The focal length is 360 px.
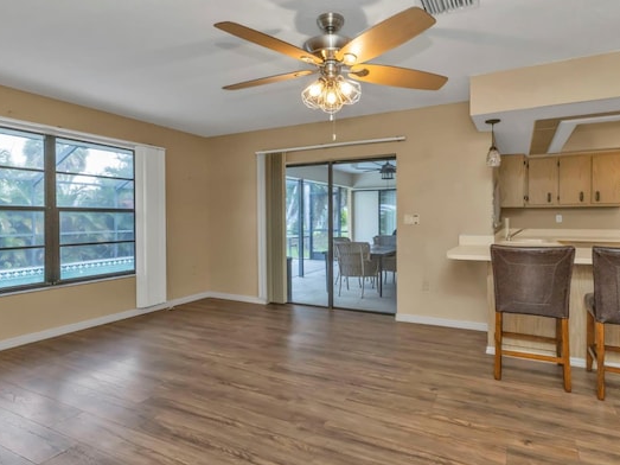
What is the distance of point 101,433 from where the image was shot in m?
2.25

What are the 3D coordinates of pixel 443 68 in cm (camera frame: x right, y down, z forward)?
(117, -143, 310)

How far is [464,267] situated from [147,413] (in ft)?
11.2

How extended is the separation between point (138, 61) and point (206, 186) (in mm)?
3054

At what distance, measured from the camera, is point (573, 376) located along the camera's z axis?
9.15ft

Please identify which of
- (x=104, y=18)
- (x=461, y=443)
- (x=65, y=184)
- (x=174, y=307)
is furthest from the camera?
(x=174, y=307)

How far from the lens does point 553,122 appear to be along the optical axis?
11.1 feet

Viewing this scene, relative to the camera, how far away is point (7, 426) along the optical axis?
236cm

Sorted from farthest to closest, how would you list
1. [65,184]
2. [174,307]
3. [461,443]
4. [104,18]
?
[174,307], [65,184], [104,18], [461,443]

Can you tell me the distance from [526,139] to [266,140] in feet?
11.3

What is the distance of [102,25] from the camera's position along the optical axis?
8.23ft

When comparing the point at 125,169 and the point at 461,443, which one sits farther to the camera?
the point at 125,169

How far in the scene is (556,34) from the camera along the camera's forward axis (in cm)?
247

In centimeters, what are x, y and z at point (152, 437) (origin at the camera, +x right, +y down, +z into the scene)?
(-92, 120, 220)

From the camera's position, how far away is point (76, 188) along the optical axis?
444 centimetres

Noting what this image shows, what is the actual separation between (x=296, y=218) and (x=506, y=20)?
12.2ft

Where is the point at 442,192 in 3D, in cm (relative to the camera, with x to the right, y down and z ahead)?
(159, -48, 426)

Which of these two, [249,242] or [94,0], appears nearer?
[94,0]

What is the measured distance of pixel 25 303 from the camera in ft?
12.9

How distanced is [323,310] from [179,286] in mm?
2209

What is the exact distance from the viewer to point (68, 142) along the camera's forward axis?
434cm

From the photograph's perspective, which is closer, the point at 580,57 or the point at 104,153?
the point at 580,57

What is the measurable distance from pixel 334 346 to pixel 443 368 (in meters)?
1.05
